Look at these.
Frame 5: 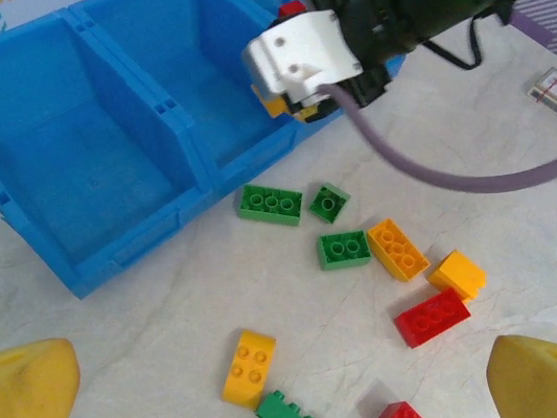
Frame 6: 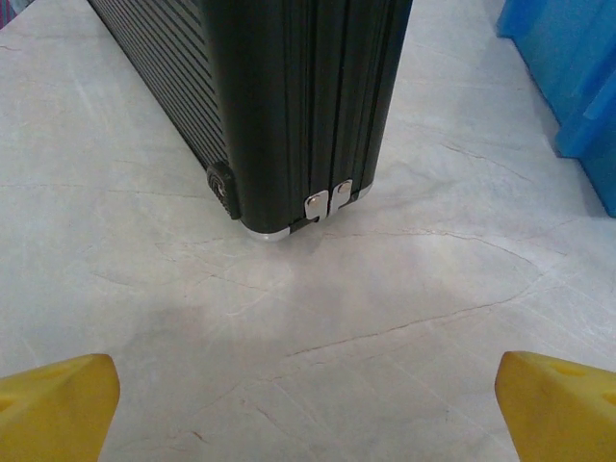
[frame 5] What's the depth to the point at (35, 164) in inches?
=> Roughly 17.6 inches.
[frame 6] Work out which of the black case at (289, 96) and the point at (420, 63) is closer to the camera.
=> The black case at (289, 96).
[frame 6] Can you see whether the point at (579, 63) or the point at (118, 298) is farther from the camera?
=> The point at (579, 63).
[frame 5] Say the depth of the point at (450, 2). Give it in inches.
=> Roughly 10.0 inches.
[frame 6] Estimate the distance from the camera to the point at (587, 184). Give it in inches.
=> Roughly 7.9 inches.
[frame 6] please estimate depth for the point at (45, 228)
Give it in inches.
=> Roughly 7.0 inches.
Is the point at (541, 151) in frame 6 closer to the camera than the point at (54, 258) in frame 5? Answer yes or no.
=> Yes.
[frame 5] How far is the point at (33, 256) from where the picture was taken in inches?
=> Roughly 15.7 inches.
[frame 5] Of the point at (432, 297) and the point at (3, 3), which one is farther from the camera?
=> The point at (3, 3).
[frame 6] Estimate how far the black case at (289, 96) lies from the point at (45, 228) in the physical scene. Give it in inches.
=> Roughly 5.6 inches.
